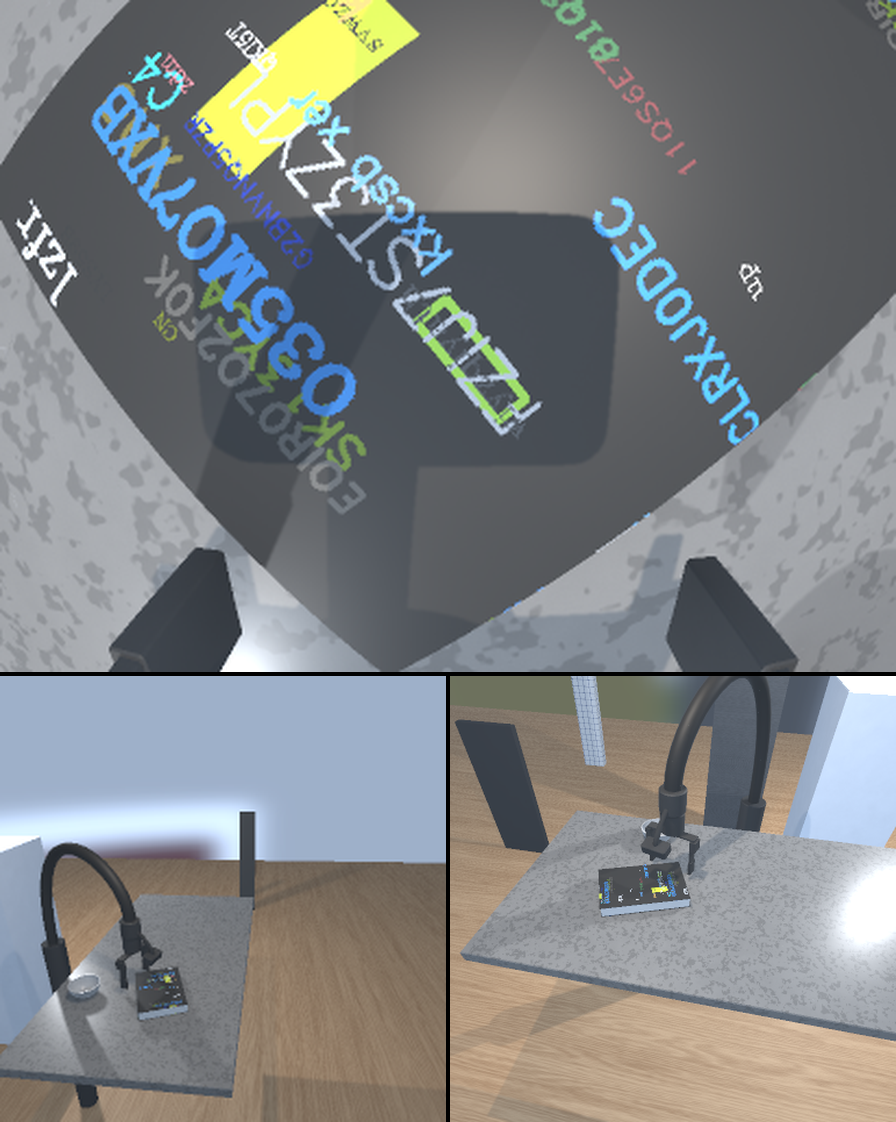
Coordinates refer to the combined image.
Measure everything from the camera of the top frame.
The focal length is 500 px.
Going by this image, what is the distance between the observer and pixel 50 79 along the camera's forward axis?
0.101 metres

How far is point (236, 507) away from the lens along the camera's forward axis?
0.289 ft

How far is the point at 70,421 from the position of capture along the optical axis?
116 millimetres

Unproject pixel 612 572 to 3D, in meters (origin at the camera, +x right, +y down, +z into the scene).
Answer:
(0.044, 0.062, 0.119)

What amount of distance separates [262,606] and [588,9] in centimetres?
16.1

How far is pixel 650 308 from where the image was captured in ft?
0.267

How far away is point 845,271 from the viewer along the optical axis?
0.079 meters

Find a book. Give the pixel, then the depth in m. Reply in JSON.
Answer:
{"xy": [489, 208], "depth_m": 0.080}

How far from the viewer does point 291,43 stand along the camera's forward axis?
76 mm

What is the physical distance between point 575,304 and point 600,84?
3.8 cm

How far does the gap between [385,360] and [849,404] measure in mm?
129

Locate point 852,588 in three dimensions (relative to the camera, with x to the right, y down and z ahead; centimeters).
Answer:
(14.4, 8.4, 12.1)

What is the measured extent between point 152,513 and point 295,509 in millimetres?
66

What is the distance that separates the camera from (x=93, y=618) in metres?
0.127

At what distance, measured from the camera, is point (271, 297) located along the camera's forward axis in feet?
0.270
